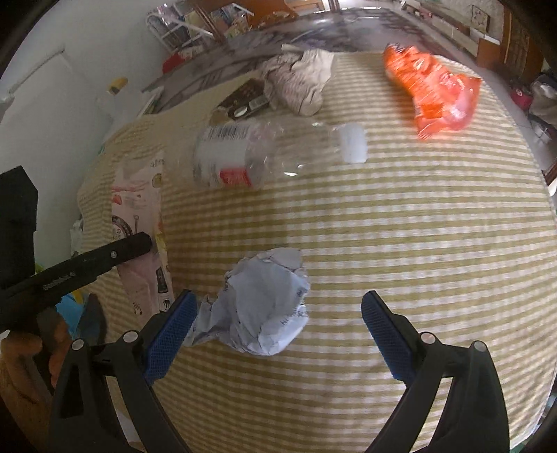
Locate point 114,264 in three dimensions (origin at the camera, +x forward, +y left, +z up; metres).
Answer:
(0.125, 0.125, -0.023)

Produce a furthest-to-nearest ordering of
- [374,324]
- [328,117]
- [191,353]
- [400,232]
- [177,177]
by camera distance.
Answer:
1. [177,177]
2. [328,117]
3. [191,353]
4. [400,232]
5. [374,324]

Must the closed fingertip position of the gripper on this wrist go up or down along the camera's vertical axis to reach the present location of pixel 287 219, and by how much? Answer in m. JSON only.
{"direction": "up", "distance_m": 0.048}

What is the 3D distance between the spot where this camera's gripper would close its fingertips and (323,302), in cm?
3.4

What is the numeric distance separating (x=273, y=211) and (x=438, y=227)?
13.4 centimetres

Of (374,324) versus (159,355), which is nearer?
(159,355)

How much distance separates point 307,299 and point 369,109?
0.189 metres

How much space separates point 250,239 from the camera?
0.581 feet

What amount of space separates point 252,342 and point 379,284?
0.091 metres

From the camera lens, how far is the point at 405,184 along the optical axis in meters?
0.145

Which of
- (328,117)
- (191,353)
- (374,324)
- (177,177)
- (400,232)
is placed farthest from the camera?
(177,177)

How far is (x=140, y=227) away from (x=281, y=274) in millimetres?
127

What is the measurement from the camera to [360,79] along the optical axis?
0.193m

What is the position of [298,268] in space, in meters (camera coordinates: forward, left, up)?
(0.106, -0.009, -0.017)

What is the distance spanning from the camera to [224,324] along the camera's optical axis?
11.9 cm

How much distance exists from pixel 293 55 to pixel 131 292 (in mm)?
269

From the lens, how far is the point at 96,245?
0.926ft

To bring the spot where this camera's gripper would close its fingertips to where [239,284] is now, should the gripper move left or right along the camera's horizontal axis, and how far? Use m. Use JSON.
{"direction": "left", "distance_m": 0.023}

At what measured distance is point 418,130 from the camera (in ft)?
0.473

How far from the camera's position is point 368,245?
0.471 feet

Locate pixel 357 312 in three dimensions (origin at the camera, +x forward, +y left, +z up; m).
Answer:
(0.132, -0.053, -0.053)

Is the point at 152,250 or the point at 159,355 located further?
the point at 152,250

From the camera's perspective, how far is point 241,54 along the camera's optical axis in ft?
1.069

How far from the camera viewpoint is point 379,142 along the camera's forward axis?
16.3cm

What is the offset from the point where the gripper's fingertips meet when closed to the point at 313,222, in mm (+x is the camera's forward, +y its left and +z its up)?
(34, -25, 46)

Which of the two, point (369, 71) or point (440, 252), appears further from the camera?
point (369, 71)

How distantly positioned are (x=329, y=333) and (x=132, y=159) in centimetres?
39.3
